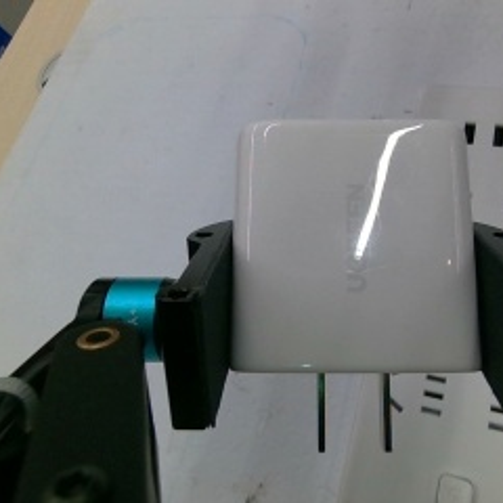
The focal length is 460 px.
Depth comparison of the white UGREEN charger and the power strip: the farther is the power strip.
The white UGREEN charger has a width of 5.0 centimeters.
